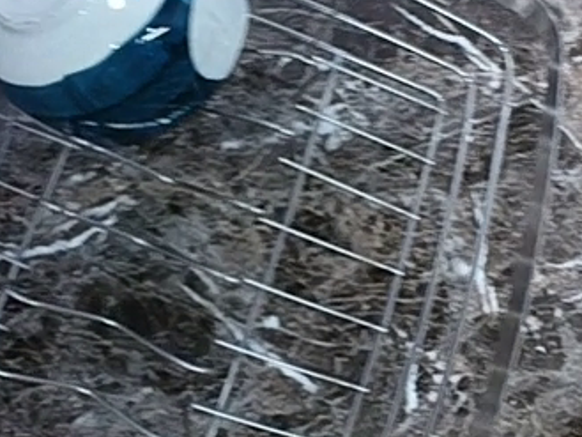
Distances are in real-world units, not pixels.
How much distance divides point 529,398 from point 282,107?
220 mm

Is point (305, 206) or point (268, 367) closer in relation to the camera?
point (268, 367)

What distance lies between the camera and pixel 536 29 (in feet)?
1.26

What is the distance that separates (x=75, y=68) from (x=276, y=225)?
0.14 meters

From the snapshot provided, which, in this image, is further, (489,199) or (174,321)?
(489,199)

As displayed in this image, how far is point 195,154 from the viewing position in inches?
12.12

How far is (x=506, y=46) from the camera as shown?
1.226 feet

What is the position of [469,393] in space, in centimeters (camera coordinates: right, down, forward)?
(10.0, 9.7, 31.9)

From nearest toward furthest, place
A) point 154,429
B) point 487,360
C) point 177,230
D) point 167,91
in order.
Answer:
point 167,91 < point 154,429 < point 177,230 < point 487,360

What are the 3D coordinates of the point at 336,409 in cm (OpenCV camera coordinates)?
(2.5, 9.7, 30.0)

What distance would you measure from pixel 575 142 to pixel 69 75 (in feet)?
1.05

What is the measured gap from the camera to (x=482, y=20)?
373 mm

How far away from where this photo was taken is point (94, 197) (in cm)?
29.1

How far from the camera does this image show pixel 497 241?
0.34m

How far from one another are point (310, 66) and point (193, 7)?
5.60 inches

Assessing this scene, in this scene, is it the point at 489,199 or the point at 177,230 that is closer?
the point at 177,230

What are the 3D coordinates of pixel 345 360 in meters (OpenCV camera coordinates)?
(0.029, 0.072, 0.306)

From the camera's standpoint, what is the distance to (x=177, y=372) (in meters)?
0.28

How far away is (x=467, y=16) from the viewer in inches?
14.60

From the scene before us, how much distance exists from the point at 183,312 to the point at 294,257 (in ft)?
0.21

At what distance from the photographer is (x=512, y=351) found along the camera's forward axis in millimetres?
329

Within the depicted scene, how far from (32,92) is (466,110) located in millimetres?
252

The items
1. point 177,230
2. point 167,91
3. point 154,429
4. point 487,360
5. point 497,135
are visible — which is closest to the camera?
point 167,91
